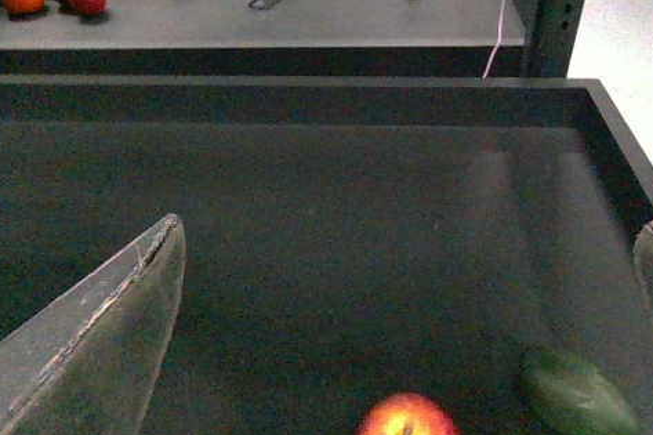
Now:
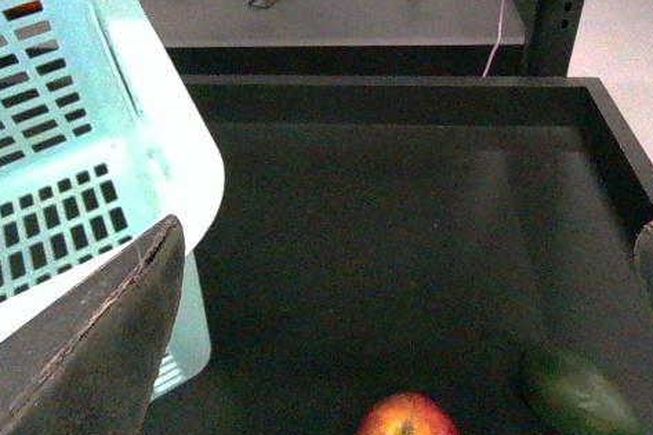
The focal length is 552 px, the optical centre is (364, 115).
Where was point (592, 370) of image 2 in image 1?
[593, 371]
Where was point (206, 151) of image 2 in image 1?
moved
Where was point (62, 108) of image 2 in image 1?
moved
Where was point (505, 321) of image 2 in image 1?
[506, 321]
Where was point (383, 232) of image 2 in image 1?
[383, 233]
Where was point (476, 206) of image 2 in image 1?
[477, 207]
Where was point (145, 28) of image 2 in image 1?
moved
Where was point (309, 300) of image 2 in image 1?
[310, 300]
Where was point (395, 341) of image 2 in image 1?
[396, 342]
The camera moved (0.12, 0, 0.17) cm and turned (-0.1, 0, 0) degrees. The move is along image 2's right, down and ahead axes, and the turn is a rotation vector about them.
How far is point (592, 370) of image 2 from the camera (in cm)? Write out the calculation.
In image 1: (593, 371)
Lens distortion: small
Without the rotation = (593, 371) rotated by (0.1, 0, 0) degrees = (593, 370)
Disparity in x = 593 - 592 = 1 px, too small to triangulate
Estimated depth: about 43.1 cm
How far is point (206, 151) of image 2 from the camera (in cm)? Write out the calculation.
In image 1: it moved, so can't triangulate
Estimated depth: about 18.8 cm
